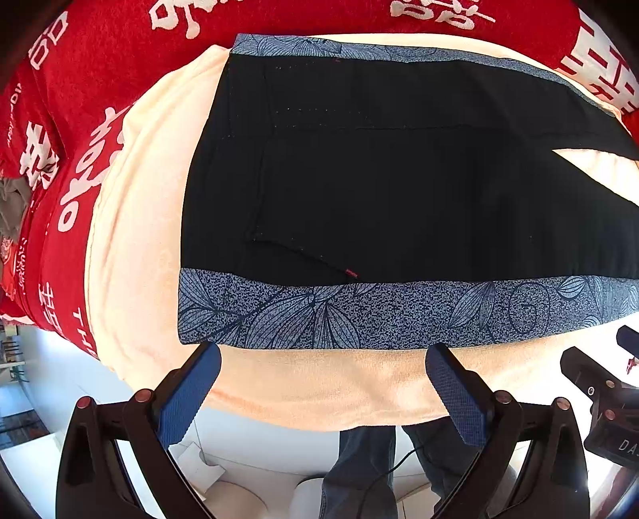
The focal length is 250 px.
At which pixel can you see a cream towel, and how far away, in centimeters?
[136, 248], 23.7 centimeters

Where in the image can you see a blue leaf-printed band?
(360, 315)

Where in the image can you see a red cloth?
[92,80]

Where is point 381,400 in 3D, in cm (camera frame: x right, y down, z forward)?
(6.0, 12.7, 21.1)

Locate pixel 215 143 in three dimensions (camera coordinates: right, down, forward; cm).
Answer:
(-10.9, -13.3, 21.7)

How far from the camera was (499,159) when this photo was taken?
18.3cm

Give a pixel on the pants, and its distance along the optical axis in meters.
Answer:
[391, 192], 0.200 meters

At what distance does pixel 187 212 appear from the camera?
20.5 centimetres

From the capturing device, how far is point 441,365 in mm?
95

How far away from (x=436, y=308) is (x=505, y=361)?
0.10 metres

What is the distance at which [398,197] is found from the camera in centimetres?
20.0

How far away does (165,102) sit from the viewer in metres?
0.25

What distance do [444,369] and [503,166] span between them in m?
0.22

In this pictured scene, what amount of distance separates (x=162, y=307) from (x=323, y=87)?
11.87 inches

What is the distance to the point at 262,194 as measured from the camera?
0.21 m

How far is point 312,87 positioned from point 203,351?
10.86 inches

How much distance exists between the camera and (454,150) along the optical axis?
0.20m

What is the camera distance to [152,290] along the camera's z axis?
22.9 cm
